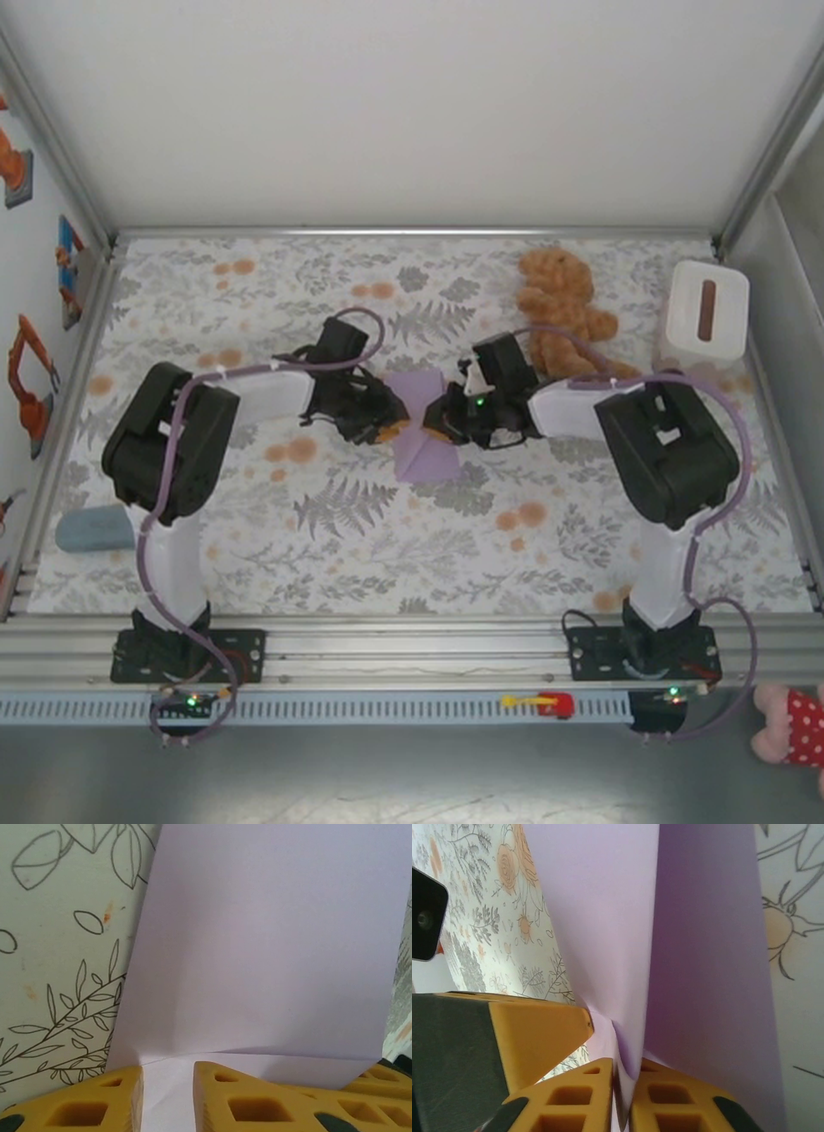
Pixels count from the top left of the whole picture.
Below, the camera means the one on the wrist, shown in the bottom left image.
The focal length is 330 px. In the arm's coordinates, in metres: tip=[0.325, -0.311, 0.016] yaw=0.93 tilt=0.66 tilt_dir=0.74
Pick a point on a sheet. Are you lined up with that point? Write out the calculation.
Sheet: at (273, 908)
Going straight down, the gripper lands at: (160, 1072)
Error right in the image ≈ 0.037 m
Error up in the image ≈ 0.043 m
Image right, in the arm's axes = (cos(yaw), sin(yaw)) = (cos(0.93), sin(0.93)) = (0.598, 0.802)
Image up, in the arm's axes = (-sin(yaw), cos(yaw)) = (-0.802, 0.598)
Move = error right * image right + error up * image up = 0.037 * (0.598, 0.802) + 0.043 * (-0.802, 0.598) = (-0.012, 0.055) m
Goal = tip + move = (0.325, -0.311) + (-0.012, 0.055) = (0.313, -0.256) m
Distance to move = sqrt((-0.012)^2 + 0.055^2) = 0.056 m
Lined up (within 0.02 m)? 0.056 >= 0.02, so no
